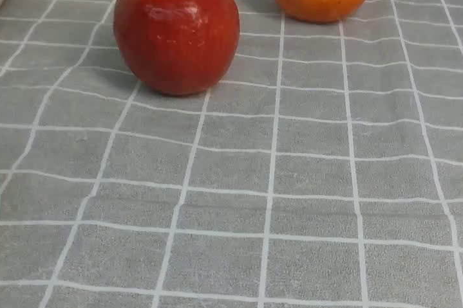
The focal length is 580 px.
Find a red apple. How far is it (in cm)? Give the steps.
Position in the image: (175, 12)
Edges: (114, 36), (238, 36)
Size in the image = 238 - 114 = 124 px
True size ≈ 7.7 cm
Distance = focal length * true size / size in the image = 580 * 7.7 / 124 = 36.0 cm
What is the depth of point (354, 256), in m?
0.29
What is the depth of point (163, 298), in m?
0.27
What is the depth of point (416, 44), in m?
0.46
